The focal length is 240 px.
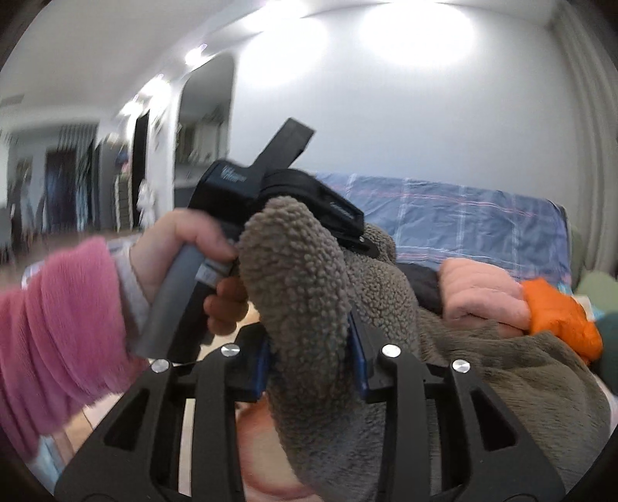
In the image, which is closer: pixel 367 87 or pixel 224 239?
pixel 224 239

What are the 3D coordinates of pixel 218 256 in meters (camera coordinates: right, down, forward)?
(-0.057, 0.006, 0.146)

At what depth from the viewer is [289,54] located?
143.4 centimetres

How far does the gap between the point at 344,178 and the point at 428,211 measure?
19.55 inches

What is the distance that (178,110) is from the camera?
2349mm

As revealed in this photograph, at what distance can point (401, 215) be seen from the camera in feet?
3.55

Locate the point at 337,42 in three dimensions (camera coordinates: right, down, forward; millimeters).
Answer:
(201, -1468, 1241)

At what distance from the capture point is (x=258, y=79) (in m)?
1.62

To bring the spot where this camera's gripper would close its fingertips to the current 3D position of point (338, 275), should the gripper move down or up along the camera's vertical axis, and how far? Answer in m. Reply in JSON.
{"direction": "up", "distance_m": 0.025}

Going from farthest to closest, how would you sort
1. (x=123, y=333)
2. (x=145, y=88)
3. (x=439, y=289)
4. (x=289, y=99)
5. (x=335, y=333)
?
1. (x=145, y=88)
2. (x=289, y=99)
3. (x=439, y=289)
4. (x=123, y=333)
5. (x=335, y=333)

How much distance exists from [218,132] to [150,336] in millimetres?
4109

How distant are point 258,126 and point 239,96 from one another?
430 millimetres

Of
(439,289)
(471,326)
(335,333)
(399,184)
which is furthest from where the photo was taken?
(399,184)

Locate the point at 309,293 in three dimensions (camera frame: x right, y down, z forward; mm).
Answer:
(0, 17, 87)

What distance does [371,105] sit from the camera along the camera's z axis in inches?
48.96

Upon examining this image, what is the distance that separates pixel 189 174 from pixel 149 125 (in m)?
1.10

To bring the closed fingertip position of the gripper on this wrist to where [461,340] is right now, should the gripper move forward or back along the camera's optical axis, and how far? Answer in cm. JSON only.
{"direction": "forward", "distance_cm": 19.4}

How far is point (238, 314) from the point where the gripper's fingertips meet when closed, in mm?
55

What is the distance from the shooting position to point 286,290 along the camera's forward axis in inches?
3.42

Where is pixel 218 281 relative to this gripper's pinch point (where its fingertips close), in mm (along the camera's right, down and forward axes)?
(-61, -14, 20)

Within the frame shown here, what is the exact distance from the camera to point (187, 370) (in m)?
0.07

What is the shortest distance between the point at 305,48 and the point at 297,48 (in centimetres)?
7.2

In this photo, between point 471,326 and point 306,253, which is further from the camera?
point 471,326

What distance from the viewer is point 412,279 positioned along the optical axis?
570 mm

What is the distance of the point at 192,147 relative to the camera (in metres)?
3.38

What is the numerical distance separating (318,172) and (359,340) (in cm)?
147.8

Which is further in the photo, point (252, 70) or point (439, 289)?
point (252, 70)
